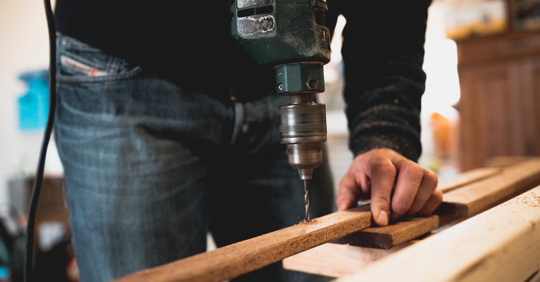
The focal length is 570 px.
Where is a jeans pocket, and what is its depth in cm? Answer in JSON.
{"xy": [89, 63], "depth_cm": 72.6}
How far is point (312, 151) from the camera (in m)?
0.576
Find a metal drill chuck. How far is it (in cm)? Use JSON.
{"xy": [303, 133], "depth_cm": 56.5}
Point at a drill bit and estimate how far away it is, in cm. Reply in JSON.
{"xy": [307, 200], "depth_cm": 61.9}
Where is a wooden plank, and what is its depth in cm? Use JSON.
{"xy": [258, 249], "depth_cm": 49.2}
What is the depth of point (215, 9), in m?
0.669
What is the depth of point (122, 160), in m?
0.718
